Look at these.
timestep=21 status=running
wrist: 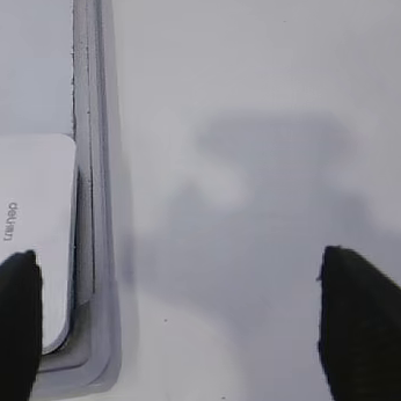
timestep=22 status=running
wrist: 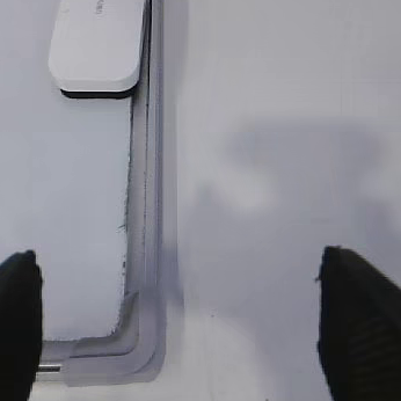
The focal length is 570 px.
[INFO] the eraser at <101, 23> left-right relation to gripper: Left
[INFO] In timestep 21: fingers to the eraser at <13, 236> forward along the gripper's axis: 159 mm
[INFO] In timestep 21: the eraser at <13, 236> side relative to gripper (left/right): Left
